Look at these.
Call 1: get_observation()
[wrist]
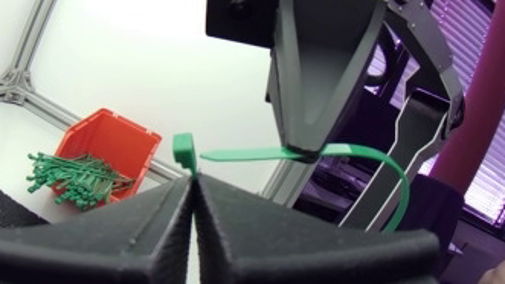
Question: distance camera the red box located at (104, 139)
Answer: Approximately 0.68 m

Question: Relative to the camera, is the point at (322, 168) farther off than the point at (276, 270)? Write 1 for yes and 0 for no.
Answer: 1

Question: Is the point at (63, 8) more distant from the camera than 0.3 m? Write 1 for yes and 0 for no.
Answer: 1

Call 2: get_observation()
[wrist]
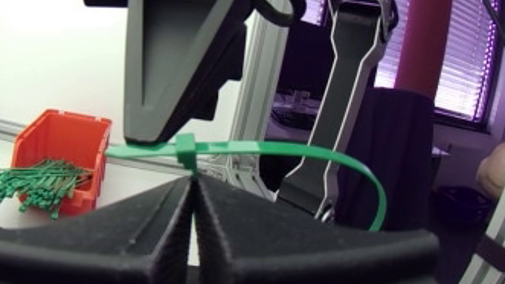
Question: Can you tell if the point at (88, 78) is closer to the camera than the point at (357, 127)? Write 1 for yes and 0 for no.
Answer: 1

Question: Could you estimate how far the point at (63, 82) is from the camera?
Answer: Approximately 0.71 m

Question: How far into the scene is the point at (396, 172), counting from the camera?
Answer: Approximately 1.11 m

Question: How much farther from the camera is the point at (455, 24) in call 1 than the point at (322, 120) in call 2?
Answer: 2.07 m

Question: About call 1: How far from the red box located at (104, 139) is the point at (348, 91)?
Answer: Approximately 0.66 m

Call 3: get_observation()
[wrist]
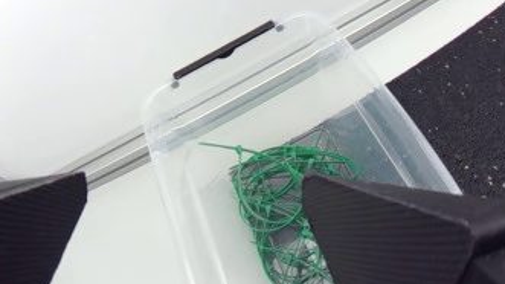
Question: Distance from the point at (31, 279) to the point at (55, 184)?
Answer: Approximately 0.03 m

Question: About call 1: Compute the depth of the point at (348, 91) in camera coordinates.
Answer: Approximately 0.12 m

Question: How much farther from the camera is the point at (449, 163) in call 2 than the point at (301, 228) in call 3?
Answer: 2.56 m

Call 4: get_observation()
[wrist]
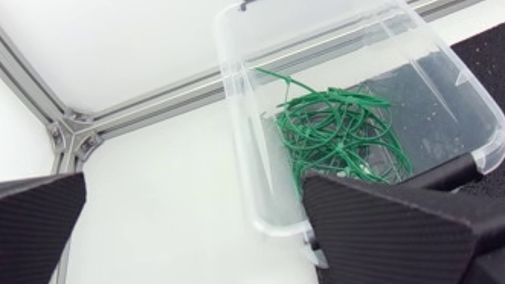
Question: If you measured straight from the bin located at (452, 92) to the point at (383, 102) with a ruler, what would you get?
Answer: Approximately 0.14 m

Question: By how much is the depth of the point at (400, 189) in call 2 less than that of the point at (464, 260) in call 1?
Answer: 1.49 m

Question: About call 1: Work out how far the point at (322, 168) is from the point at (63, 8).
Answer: Approximately 1.50 m

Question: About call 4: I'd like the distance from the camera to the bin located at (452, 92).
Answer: Approximately 0.24 m

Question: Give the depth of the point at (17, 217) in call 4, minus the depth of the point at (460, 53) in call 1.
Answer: -2.54 m

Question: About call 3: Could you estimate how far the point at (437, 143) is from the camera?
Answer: Approximately 0.39 m

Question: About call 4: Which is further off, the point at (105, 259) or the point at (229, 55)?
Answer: The point at (105, 259)

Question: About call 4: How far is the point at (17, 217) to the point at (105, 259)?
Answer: Approximately 0.45 m

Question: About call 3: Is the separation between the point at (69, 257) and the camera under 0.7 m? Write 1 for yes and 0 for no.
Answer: 1

